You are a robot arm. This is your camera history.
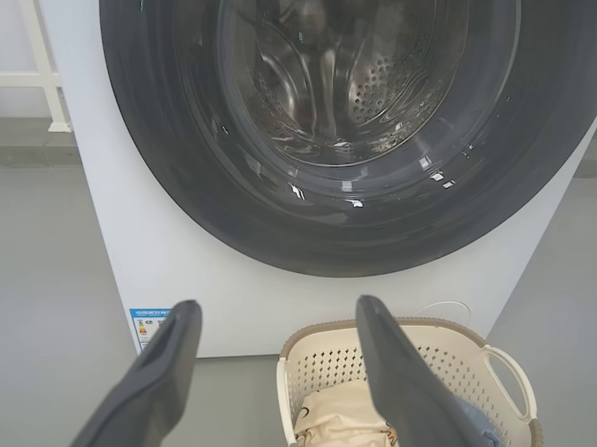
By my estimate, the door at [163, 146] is 36.9 cm from the camera.
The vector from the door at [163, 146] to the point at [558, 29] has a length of 37.6 cm.
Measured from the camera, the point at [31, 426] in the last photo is 50.0 cm away.
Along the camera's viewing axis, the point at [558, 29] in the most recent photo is 36.1 cm out.
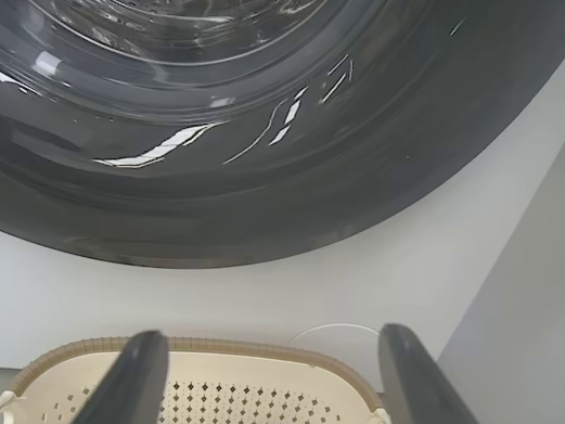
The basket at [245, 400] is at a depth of 45.5 cm.
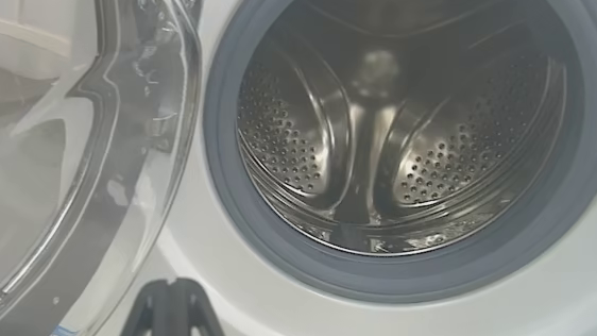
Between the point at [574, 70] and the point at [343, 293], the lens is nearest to the point at [574, 70].
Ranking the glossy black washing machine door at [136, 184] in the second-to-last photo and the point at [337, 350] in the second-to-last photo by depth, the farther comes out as the point at [337, 350] in the second-to-last photo.
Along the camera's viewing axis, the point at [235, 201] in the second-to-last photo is 33.9 cm out.
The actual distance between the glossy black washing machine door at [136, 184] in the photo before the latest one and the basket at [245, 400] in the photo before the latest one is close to 22.4 cm.
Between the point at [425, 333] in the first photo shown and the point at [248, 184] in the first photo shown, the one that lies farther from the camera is the point at [425, 333] in the first photo shown.
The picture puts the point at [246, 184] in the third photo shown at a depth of 47.7 cm.
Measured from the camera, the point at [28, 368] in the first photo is 57.5 cm away.
